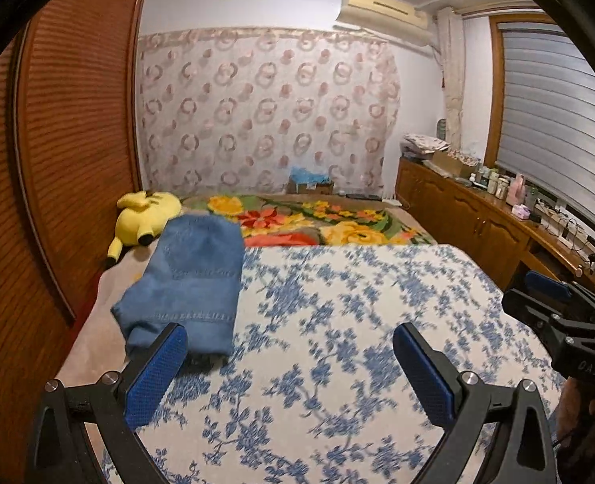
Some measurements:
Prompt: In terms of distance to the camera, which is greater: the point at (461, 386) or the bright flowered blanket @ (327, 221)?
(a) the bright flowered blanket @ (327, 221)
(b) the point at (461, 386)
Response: (a)

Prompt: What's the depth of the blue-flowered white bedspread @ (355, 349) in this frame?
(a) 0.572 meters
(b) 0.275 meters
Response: (b)

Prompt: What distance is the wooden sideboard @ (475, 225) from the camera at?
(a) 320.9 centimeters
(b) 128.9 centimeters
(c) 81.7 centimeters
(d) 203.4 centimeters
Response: (b)

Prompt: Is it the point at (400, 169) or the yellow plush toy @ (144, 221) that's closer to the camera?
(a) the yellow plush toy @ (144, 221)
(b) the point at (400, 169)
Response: (a)

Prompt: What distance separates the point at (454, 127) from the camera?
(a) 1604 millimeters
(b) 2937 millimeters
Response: (a)

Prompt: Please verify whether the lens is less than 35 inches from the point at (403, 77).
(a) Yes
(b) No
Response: (b)

